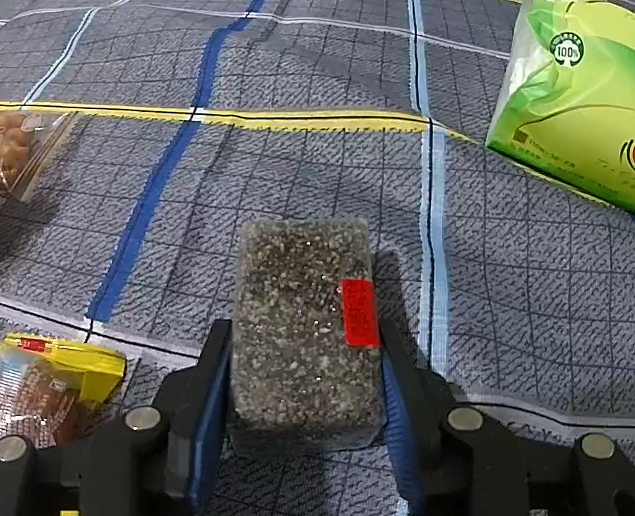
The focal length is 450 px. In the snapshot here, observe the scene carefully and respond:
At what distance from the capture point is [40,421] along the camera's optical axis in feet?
0.303

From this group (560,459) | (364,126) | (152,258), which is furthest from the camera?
(364,126)

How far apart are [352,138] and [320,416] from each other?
115mm

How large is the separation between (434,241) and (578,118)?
75mm

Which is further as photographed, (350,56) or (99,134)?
(350,56)

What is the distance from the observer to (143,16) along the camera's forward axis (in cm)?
24.5

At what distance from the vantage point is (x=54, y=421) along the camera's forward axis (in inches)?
3.76

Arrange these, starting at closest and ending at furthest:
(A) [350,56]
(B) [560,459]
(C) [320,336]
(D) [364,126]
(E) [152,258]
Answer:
(B) [560,459]
(C) [320,336]
(E) [152,258]
(D) [364,126]
(A) [350,56]

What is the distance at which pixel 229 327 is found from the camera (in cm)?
11.3

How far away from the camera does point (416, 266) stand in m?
0.146

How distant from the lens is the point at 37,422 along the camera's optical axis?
9.2 cm

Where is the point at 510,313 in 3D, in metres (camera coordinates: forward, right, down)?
(0.138, 0.063, 0.019)

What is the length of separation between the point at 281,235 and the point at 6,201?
128 mm

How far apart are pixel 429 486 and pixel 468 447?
0.010 m

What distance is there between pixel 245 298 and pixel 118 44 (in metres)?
0.200

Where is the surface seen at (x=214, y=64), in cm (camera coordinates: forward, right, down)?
(20.4, -5.1, -9.5)

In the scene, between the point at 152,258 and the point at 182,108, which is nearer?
the point at 152,258

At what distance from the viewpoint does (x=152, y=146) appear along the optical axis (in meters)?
0.177

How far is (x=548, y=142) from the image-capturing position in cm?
15.8

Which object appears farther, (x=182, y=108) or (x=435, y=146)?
(x=182, y=108)

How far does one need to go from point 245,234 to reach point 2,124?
0.455ft

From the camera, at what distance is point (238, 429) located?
0.096 metres

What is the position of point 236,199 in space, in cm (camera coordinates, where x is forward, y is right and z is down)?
(16.1, -2.9, -2.1)
